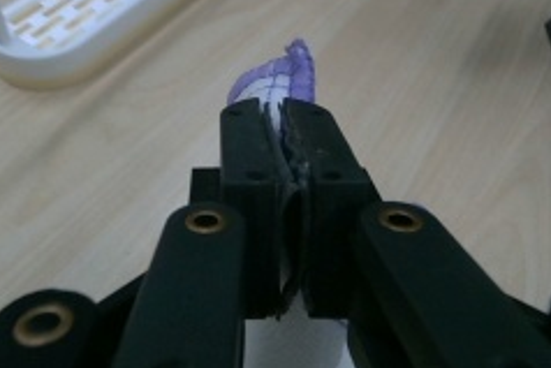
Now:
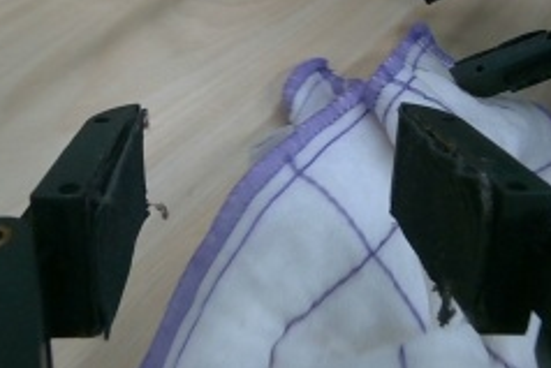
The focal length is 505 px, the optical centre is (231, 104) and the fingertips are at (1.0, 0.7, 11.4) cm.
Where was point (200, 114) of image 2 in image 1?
[131, 186]
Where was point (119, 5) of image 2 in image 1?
[61, 111]
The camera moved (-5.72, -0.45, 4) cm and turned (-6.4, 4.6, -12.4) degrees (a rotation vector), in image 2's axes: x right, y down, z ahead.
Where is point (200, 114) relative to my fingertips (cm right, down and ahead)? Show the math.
In image 1: (131, 186)
Lens distortion: small
Without the rotation = (131, 186) rotated by (6.4, -4.6, 12.4) degrees = (80, 102)
Disparity in x = 80 - 200 = -120 px
Pixels from centre = 80 - 231 = -151 px
Depth = (focal length * move right - pixels from centre * move ahead) / disparity = (505 * (-5.72) - (-151) * 4) / (-120) = (-2888.6 - (-604)) / (-120) = -2284.6 / (-120) = 19.0 cm
Right of the camera = (x - centre x) * depth / focal length = (200 - 231) * 19.0 / 505 = -1.2 cm
Down from the camera = (y - centre y) * depth / focal length = (114 - 104) * 19.0 / 505 = 0.4 cm
From the fingertips = (right, down, depth) - fingertips = (-1.2, 0.4, 19.0) - (1.0, 0.7, 11.4) = (-2.2, -0.3, 7.6) cm
Would closing now pinch that exact spot? no
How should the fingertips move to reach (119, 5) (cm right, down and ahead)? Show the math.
In image 1: (61, 111)
Lens distortion: small
Without the rotation = (61, 111) rotated by (6.4, -4.6, 12.4) degrees = (22, 11)
Disparity in x = 22 - 119 = -97 px
Pixels from centre = 22 - 231 = -209 px
Depth = (focal length * move right - pixels from centre * move ahead) / disparity = (505 * (-5.72) - (-209) * 4) / (-97) = (-2888.6 - (-836)) / (-97) = -2052.6 / (-97) = 21.2 cm
Right of the camera = (x - centre x) * depth / focal length = (119 - 231) * 21.2 / 505 = -4.7 cm
Down from the camera = (y - centre y) * depth / focal length = (5 - 104) * 21.2 / 505 = -4.2 cm
From the fingertips = (right, down, depth) - fingertips = (-4.7, -4.2, 21.2) - (1.0, 0.7, 11.4) = (-5.7, -4.9, 9.8) cm
Would closing now pinch that exact spot? no
